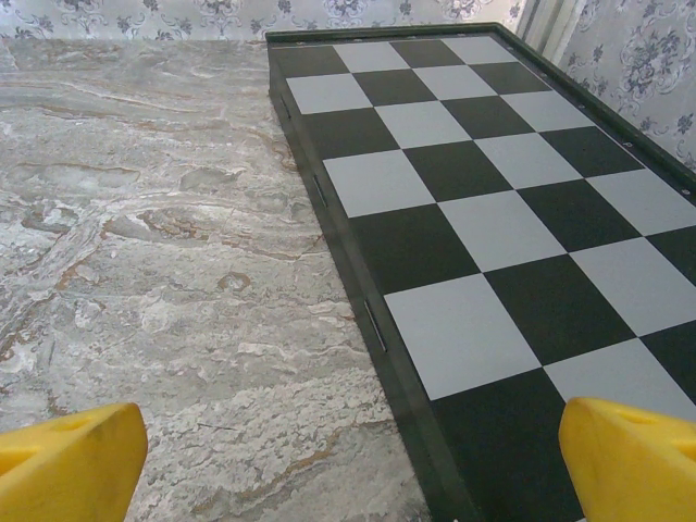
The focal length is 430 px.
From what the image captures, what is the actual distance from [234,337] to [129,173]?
12.9 cm

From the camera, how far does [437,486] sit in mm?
128

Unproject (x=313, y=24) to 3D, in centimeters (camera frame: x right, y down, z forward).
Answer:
(-3.4, -22.5, 40.1)

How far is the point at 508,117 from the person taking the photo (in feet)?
0.77

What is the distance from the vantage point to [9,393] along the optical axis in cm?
15.7

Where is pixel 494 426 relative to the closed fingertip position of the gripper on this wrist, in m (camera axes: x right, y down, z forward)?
(0.041, 0.012, 0.028)

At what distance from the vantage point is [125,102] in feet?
0.95

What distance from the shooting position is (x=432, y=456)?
127 mm

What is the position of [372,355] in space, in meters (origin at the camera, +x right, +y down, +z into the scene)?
(0.009, 0.038, 0.173)

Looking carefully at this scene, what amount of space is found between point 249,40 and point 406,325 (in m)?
0.33

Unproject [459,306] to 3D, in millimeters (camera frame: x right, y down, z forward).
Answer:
(38, 16, 148)

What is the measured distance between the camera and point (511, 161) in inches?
8.17

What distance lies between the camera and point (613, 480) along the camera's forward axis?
0.08m

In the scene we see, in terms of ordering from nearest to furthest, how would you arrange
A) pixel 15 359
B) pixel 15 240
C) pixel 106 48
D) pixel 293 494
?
pixel 293 494 → pixel 15 359 → pixel 15 240 → pixel 106 48

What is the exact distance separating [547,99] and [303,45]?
0.513 ft

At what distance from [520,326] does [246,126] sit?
0.22 m

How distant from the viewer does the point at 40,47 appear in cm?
32.9

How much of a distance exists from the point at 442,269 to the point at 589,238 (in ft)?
0.23

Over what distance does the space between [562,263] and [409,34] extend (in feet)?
0.70

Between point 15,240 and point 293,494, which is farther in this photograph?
point 15,240

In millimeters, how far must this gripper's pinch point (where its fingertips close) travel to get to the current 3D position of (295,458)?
69

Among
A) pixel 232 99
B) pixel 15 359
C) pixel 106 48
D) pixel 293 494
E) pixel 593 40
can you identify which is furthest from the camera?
pixel 593 40

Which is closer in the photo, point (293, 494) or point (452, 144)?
point (293, 494)

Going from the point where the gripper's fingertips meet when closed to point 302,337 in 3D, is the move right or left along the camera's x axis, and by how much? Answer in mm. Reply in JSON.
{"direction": "left", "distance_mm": 21}

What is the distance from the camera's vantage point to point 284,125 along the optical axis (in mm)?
264

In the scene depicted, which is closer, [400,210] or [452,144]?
[400,210]

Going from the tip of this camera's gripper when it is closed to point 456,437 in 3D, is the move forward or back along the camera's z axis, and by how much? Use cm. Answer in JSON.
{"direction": "forward", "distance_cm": 2.6}
